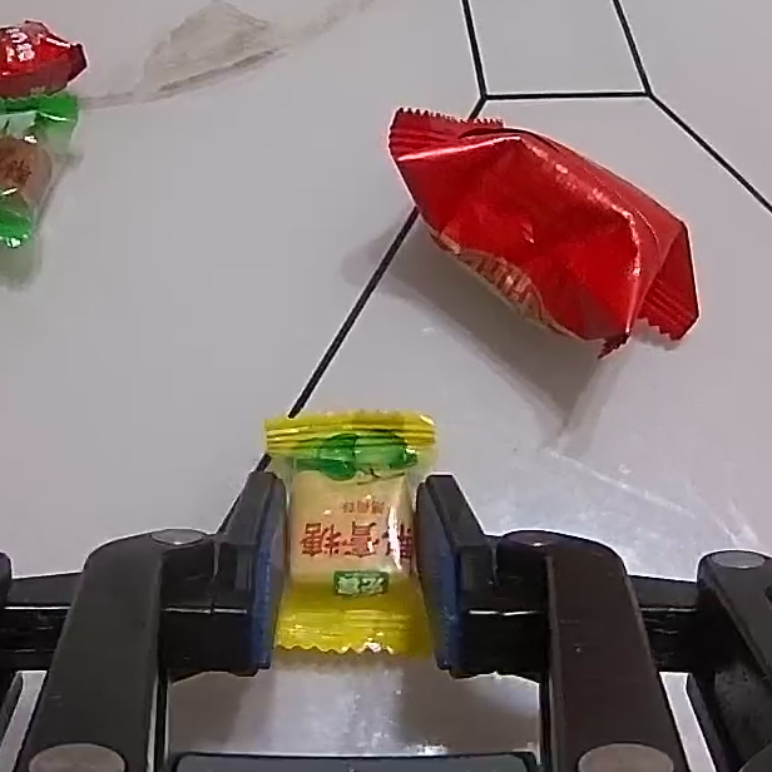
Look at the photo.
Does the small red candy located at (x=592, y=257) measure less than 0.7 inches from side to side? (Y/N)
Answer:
N
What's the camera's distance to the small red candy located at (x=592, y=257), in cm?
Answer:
About 17.0 centimeters.
